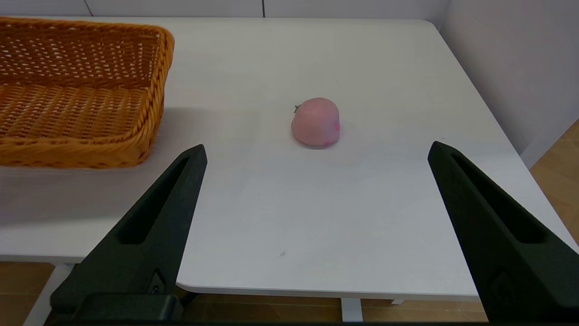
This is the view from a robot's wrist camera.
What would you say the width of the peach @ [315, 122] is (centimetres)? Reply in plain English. The real-world width of the peach @ [315, 122] is close to 5.9 cm.
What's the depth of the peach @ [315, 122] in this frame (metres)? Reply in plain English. The peach @ [315, 122] lies at roughly 0.343 m from the camera.
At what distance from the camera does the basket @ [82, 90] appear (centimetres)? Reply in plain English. Measured from the camera, the basket @ [82, 90] is 42.2 cm away.
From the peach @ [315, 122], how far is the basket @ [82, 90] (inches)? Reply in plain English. Going straight from the peach @ [315, 122] to the basket @ [82, 90] covers 13.6 in.
